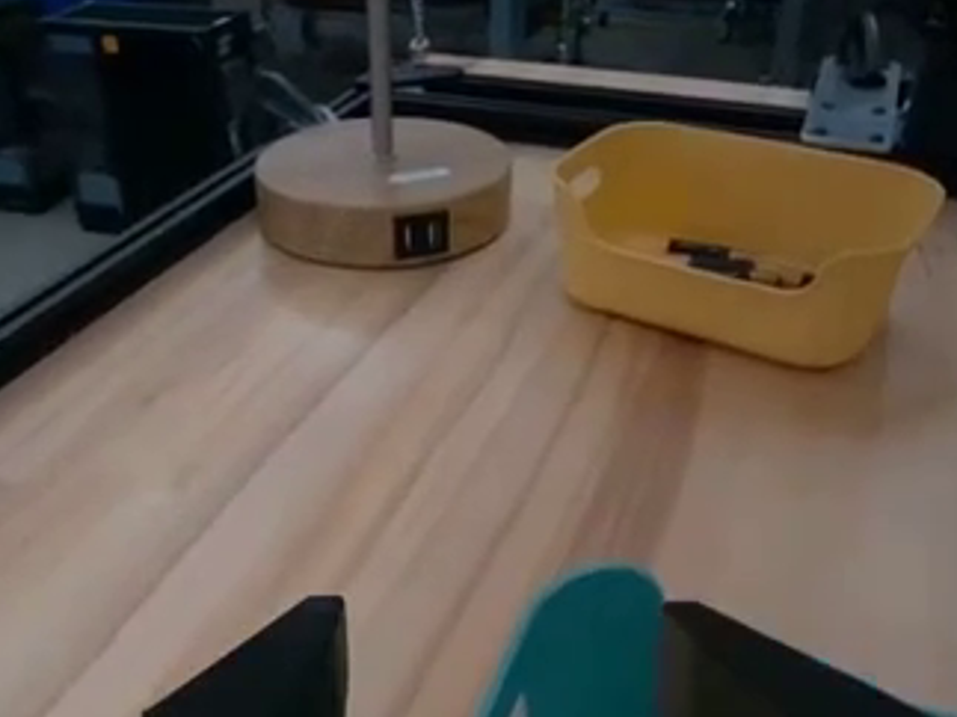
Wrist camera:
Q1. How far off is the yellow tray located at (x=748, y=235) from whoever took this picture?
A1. 47.1 cm from the camera.

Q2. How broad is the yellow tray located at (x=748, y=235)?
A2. Close to 14.2 cm.

